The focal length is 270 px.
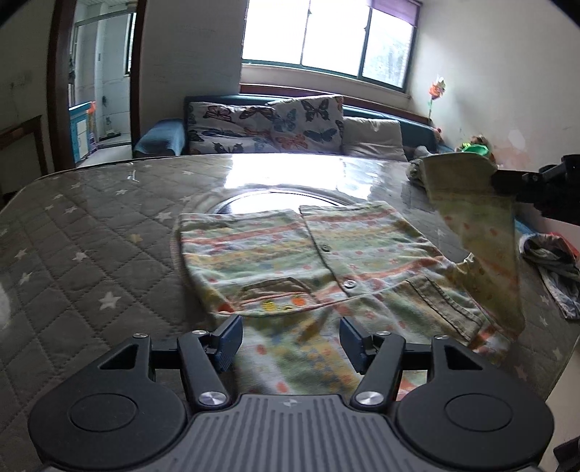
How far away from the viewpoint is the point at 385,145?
2009 millimetres

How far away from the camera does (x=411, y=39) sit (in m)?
2.227

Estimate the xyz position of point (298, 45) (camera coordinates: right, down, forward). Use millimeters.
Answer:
(75, -2209, 2194)

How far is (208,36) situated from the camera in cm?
140.9

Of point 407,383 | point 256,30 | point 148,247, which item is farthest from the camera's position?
point 256,30

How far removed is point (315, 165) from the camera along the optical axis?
1.980 feet

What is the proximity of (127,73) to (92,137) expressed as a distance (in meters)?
1.180

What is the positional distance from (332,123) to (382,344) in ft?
6.830

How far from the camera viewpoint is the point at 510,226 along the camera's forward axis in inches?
6.47

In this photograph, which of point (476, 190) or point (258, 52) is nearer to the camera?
point (476, 190)

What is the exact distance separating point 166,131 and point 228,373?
4.806ft

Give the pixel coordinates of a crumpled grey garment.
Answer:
[554, 261]

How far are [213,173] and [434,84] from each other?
268.6 centimetres

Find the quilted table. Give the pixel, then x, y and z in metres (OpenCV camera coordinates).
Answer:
[90, 236], at (-0.269, -0.027, 0.288)

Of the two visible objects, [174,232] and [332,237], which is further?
[332,237]

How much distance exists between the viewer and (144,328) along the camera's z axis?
0.201 metres

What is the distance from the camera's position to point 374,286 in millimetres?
276

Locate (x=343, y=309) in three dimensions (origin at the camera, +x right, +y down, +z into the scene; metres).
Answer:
(0.045, 0.046, 0.227)

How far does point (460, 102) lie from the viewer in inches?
77.47
